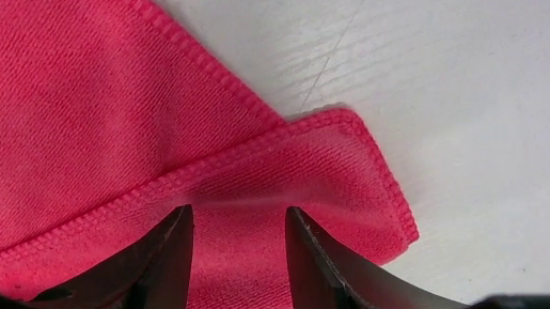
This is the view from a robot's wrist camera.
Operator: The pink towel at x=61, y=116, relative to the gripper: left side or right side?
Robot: left
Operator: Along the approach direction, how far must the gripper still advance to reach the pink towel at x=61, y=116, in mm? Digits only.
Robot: 24
